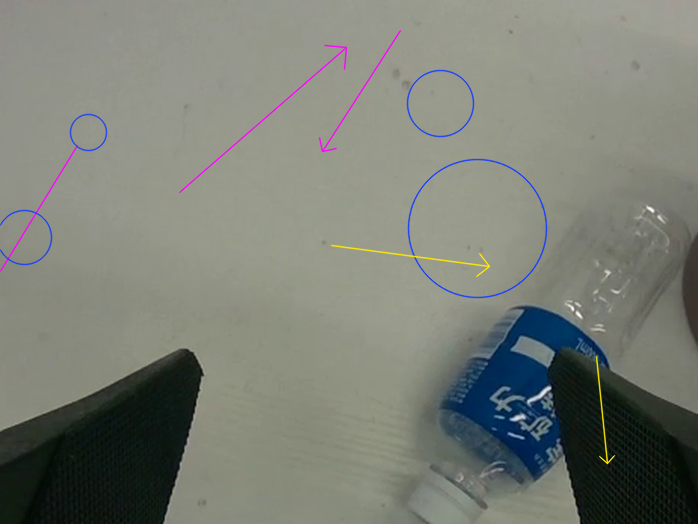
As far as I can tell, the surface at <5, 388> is 0.30 meters from the camera.
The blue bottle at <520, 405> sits 0.26 meters from the camera.
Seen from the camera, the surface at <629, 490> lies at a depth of 0.09 meters.
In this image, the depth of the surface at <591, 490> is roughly 0.11 meters.
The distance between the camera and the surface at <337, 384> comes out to 0.31 meters.
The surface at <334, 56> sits 0.40 meters from the camera.
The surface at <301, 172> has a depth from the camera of 0.36 meters.
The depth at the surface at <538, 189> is 0.38 meters.
